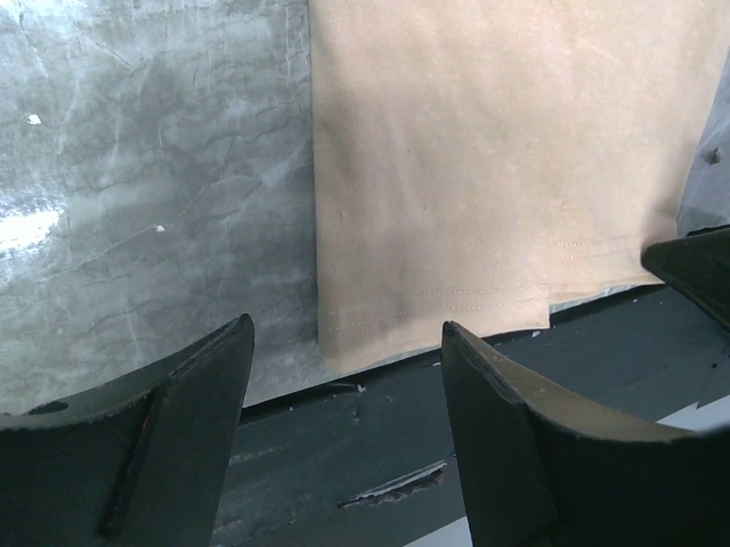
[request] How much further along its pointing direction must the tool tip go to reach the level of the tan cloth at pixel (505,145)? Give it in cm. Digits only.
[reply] 8.5
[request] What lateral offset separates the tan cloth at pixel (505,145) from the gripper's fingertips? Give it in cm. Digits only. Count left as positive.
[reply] -6.6
